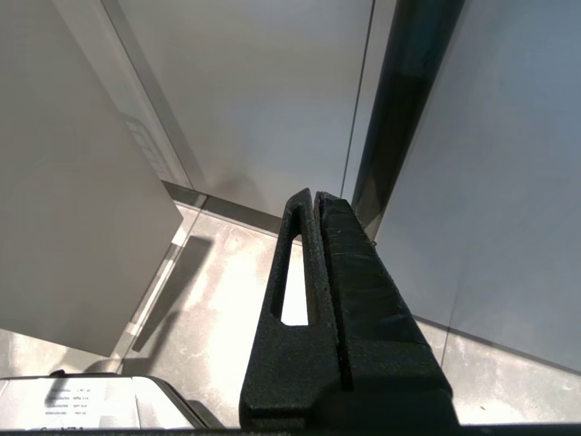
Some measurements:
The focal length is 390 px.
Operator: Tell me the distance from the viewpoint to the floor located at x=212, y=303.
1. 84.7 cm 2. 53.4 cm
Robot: 1
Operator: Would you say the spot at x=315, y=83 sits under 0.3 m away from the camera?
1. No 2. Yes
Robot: 1
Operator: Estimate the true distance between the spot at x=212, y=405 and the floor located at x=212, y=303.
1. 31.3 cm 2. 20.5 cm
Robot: 2
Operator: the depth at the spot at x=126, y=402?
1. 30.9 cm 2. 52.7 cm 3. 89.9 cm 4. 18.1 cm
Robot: 2
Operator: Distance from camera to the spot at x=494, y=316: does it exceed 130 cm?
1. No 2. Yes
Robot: 1
